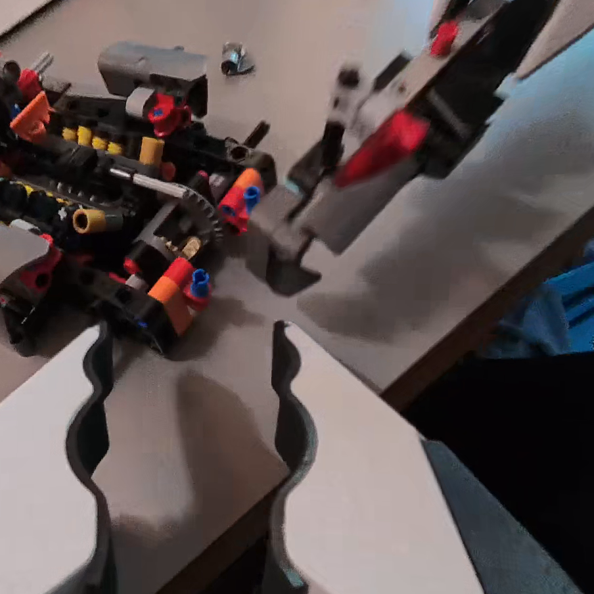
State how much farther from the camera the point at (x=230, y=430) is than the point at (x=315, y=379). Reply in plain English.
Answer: 4.7 cm more distance.
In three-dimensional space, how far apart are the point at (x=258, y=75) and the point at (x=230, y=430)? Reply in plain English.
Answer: 17.1 cm
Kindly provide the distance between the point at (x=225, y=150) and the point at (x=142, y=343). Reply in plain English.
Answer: My estimate is 7.2 cm.
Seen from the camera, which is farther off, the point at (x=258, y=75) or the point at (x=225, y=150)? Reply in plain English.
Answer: That's the point at (x=258, y=75).
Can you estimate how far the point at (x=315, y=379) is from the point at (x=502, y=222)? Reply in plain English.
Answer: Close to 11.4 cm.
